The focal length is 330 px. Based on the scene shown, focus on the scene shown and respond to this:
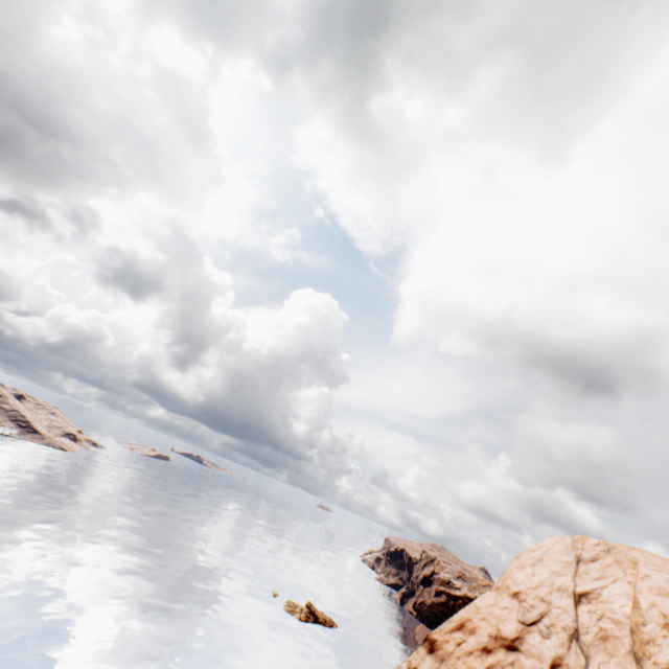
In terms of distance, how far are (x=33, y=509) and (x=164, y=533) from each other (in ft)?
83.0

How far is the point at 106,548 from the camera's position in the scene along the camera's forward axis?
5638cm

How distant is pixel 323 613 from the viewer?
6378cm

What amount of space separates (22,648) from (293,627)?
38.4 metres

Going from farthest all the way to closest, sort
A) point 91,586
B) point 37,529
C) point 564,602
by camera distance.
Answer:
point 37,529
point 91,586
point 564,602

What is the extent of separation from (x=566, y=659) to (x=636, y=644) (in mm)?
7530

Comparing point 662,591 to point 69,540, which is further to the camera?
point 69,540

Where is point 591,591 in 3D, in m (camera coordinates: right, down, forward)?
(25.03, 25.03, 32.62)

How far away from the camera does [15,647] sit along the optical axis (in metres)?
30.2

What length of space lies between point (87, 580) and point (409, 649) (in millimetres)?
59251

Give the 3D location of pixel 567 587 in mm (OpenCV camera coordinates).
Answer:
(23880, 26026, 34344)

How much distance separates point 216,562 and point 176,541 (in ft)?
34.2

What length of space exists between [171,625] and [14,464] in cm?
6730

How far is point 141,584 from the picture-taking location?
1945 inches

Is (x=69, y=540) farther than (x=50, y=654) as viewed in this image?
Yes

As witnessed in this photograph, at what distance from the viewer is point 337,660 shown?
1992 inches

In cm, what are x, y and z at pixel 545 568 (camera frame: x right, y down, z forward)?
(2397, 2658, 3806)

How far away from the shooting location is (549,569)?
37625 millimetres

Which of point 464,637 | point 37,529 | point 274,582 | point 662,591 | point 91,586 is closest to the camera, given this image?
point 662,591

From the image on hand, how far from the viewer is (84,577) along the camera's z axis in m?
45.4

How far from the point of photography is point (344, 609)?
72625mm

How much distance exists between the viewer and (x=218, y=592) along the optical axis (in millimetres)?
57094

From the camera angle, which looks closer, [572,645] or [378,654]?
[572,645]
